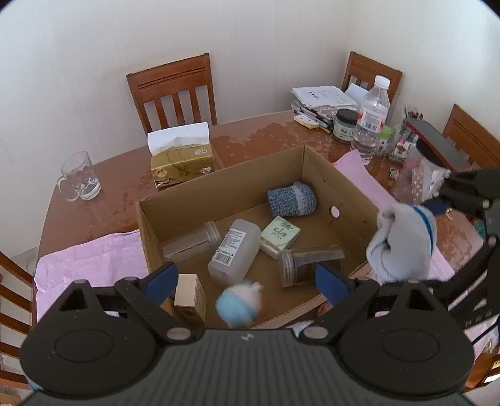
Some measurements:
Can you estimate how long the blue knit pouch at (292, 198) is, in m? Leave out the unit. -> 0.083
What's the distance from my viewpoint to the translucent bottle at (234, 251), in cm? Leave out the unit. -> 29.3
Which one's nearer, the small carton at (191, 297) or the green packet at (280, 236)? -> small carton
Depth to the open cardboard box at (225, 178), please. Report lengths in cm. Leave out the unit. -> 34.4
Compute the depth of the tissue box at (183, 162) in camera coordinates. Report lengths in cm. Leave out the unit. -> 44.1
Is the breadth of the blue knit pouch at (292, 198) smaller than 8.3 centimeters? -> Yep
